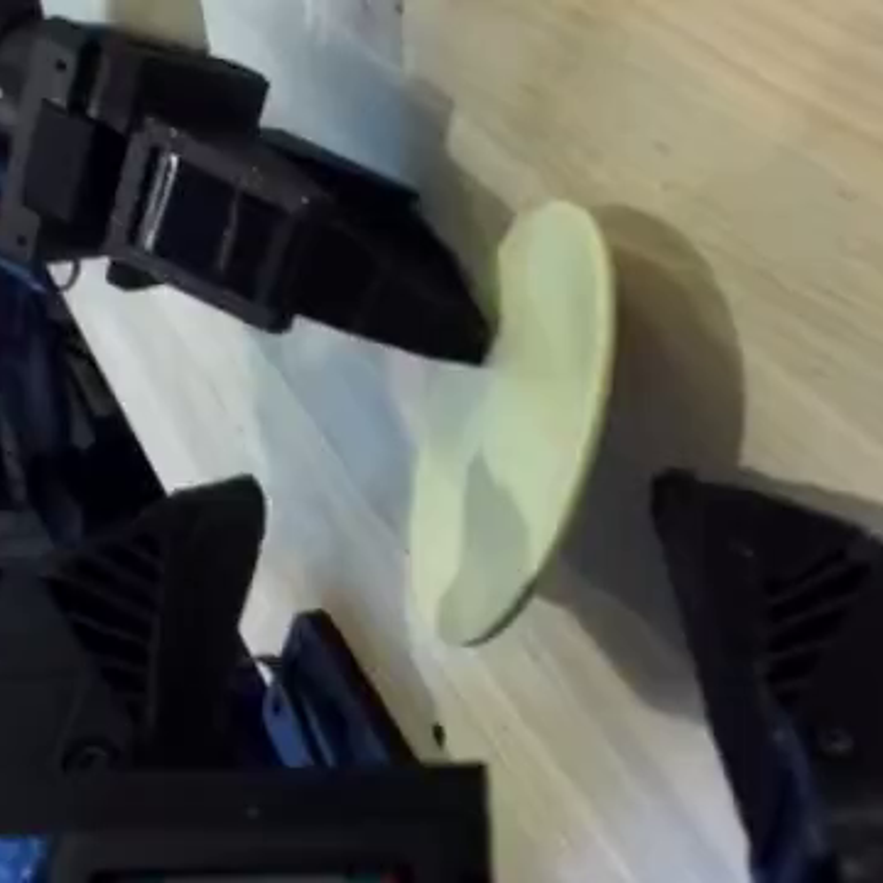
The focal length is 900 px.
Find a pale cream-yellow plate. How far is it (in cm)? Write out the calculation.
Location: (513, 415)
Edge pixels: (455, 644), (565, 203)
Size in the image = sqrt((565 - 455)^2 + (644 - 203)^2) = 455 px
True size: about 10.9 cm
Depth = focal length * true size / size in the image = 900 * 10.9 / 455 = 21.6 cm
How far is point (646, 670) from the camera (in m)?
0.233
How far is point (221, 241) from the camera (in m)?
0.223
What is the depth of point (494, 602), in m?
0.202
